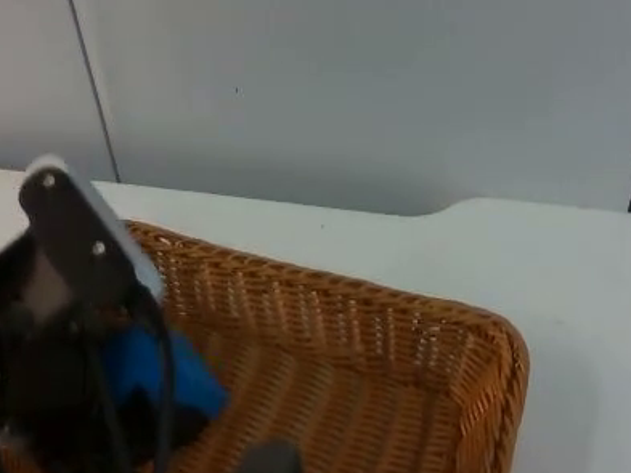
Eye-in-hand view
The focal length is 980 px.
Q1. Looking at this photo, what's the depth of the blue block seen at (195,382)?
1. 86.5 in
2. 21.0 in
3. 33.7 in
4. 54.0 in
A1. 2

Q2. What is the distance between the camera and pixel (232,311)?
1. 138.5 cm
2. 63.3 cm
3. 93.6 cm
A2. 2

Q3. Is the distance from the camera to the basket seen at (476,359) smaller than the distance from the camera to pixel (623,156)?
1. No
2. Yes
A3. 2

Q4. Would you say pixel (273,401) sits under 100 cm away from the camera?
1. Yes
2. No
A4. 1

